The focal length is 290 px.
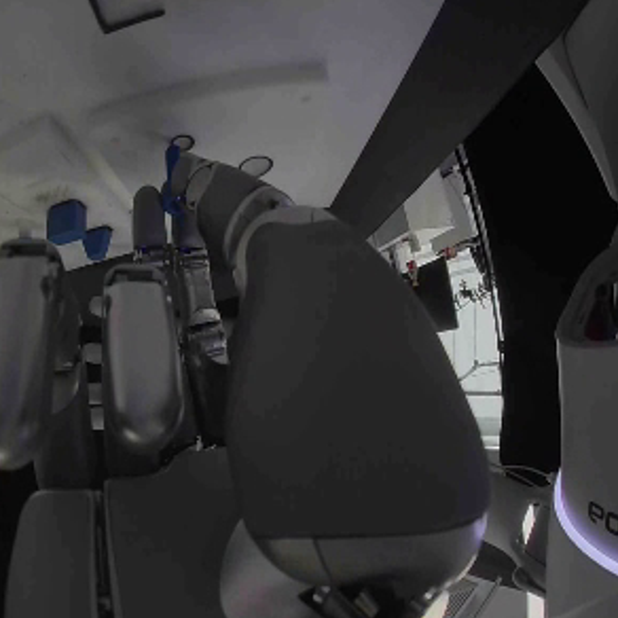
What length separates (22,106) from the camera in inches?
2.39

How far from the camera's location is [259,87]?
0.11m

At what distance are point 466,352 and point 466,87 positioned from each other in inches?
148.31

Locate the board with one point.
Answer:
(1, 85)

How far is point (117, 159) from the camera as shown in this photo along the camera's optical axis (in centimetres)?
11.3

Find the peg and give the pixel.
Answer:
(172, 166)

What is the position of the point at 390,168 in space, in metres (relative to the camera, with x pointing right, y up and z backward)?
(0.073, 0.095, -0.233)

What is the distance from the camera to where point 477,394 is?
3288 mm

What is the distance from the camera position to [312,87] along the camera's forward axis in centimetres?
11.8

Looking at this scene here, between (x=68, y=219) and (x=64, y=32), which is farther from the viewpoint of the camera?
(x=68, y=219)

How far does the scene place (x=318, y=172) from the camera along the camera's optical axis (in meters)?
0.20

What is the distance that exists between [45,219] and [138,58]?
0.12 meters

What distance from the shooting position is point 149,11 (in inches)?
1.92

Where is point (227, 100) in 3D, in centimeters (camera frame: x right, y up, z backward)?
(-3.3, 7.2, -10.5)

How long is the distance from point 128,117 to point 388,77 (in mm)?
128

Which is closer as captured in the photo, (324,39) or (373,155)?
(324,39)

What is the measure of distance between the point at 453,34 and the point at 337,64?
0.06 m

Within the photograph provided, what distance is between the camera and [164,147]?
0.12 metres

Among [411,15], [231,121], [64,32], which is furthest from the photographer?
[231,121]
